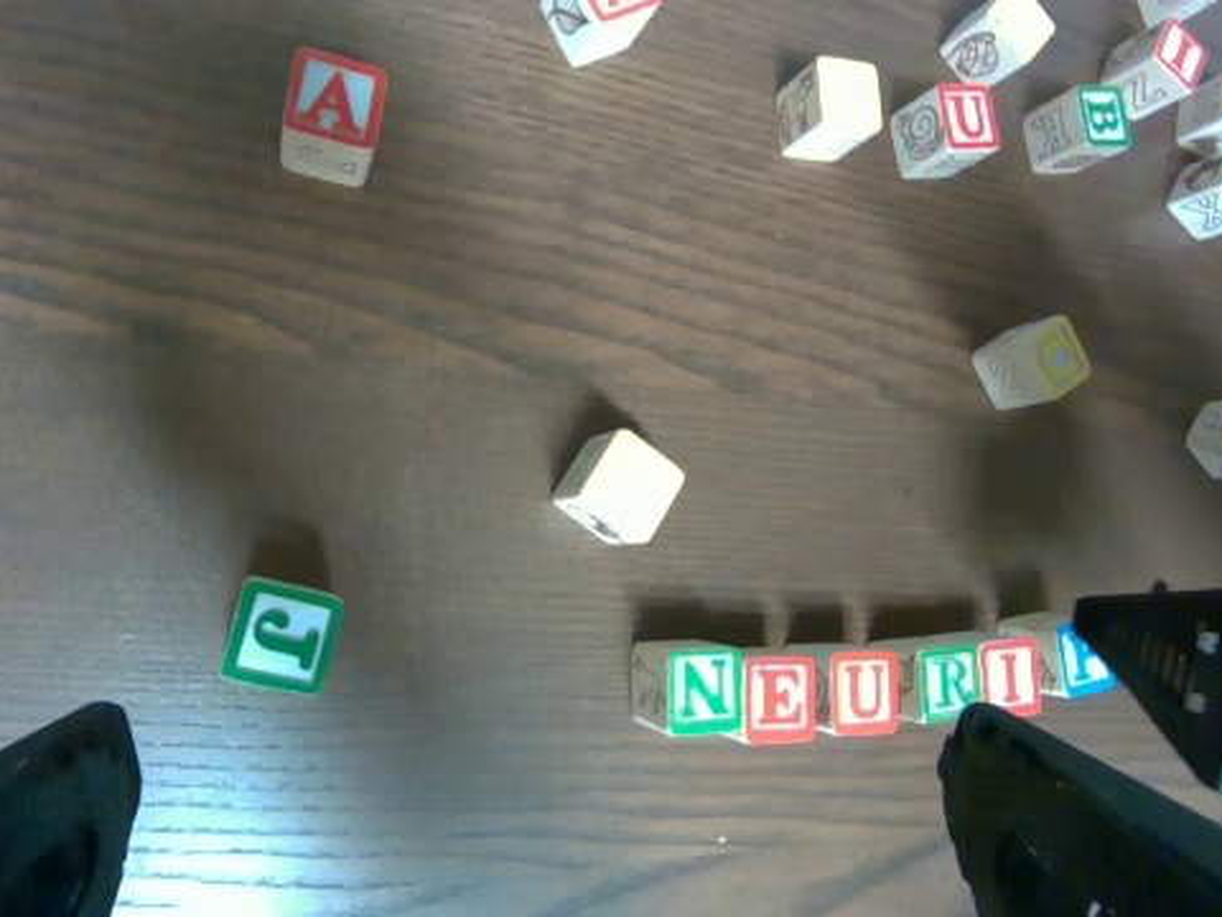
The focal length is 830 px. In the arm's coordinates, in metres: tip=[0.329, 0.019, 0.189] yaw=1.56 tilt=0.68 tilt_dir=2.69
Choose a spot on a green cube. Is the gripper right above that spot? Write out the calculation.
Green cube: pixel (286, 622)
Where the gripper would land: (338, 638)
Gap right in the image ≈ -0.019 m
Gap up in the image ≈ 0.007 m
Image right, in the arm's axes = (cos(yaw), sin(yaw)) = (cos(1.56), sin(1.56)) = (0.011, 1.000)
Image up, in the arm's axes = (-sin(yaw), cos(yaw)) = (-1.000, 0.011)
Move = gap right * image right + gap up * image up = -0.019 * (0.011, 1.000) + 0.007 * (-1.000, 0.011) = (-0.007, -0.019) m
Target = tip + move = (0.329, 0.019) + (-0.007, -0.019) = (0.322, 0.000) m
Distance to move = sqrt((-0.007)^2 + (-0.019)^2) = 0.02025 m
Lined up (within 0.02 m)? 0.02025 >= 0.02, so no
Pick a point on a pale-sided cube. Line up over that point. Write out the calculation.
Pale-sided cube: pixel (828, 103)
Where the gripper would land: (338, 638)
Gap right in the image ≈ 0.182 m
Gap up in the image ≈ 0.213 m
Image right, in the arm's axes = (cos(yaw), sin(yaw)) = (cos(1.56), sin(1.56)) = (0.011, 1.000)
Image up, in the arm's axes = (-sin(yaw), cos(yaw)) = (-1.000, 0.011)
Move = gap right * image right + gap up * image up = 0.182 * (0.011, 1.000) + 0.213 * (-1.000, 0.011) = (-0.211, 0.184) m
Target = tip + move = (0.329, 0.019) + (-0.211, 0.184) = (0.118, 0.203) m
Distance to move = sqrt((-0.211)^2 + 0.184^2) = 0.280 m
Already lined up (within 0.02 m)? 0.280 >= 0.02, so no
